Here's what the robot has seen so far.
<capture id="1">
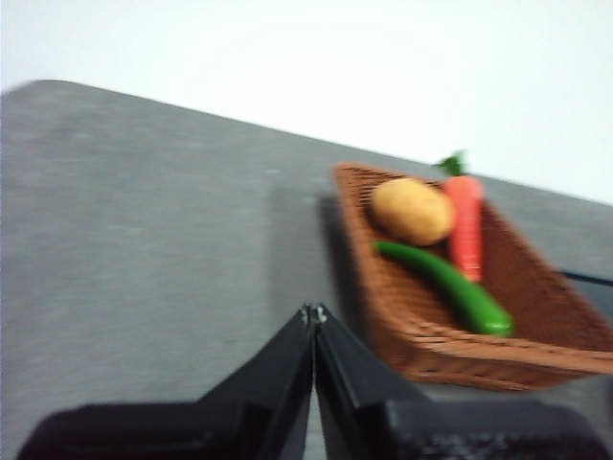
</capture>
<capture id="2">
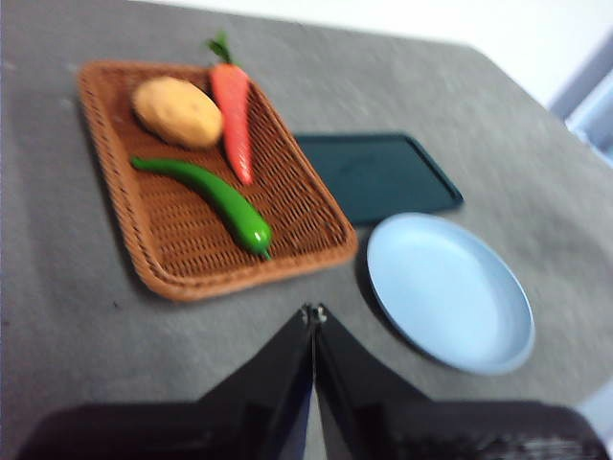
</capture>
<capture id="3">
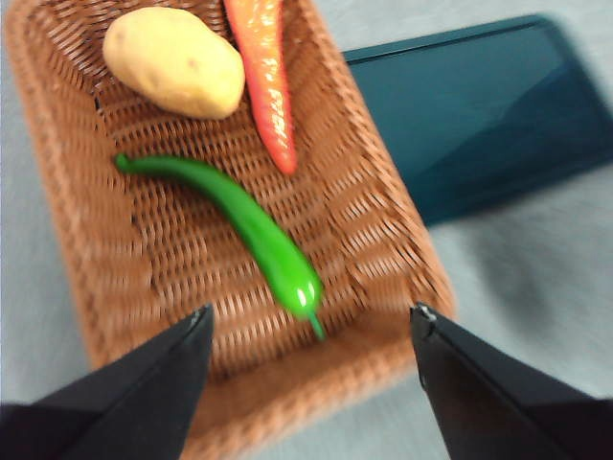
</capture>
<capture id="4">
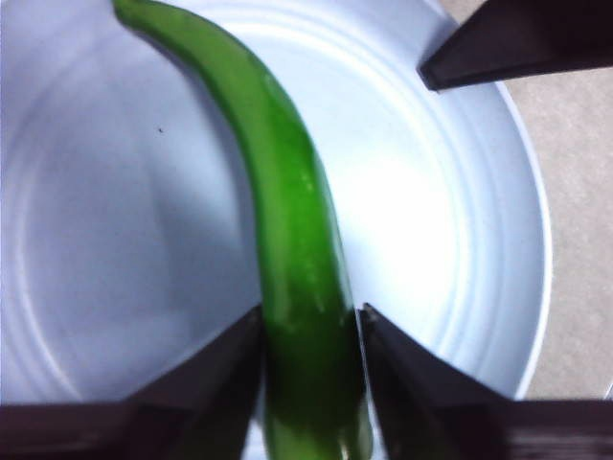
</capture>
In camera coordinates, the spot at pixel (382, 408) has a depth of 11 cm.
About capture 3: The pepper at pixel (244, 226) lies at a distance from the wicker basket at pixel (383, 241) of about 9 cm.
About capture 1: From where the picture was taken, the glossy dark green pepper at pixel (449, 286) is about 38 cm away.
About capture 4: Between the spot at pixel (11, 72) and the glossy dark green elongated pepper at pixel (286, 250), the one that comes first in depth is the glossy dark green elongated pepper at pixel (286, 250).
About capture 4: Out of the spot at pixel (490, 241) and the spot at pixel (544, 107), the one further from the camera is the spot at pixel (544, 107).
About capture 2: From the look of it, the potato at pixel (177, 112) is 43 cm from the camera.
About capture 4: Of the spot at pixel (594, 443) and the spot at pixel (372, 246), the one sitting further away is the spot at pixel (372, 246).
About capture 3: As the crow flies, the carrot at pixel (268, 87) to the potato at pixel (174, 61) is 6 cm.
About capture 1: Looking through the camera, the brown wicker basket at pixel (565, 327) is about 35 cm away.
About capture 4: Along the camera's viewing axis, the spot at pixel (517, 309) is 22 cm out.
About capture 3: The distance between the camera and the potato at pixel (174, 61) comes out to 27 cm.
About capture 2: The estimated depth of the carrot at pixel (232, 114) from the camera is 47 cm.
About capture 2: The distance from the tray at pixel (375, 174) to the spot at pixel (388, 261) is 15 cm.
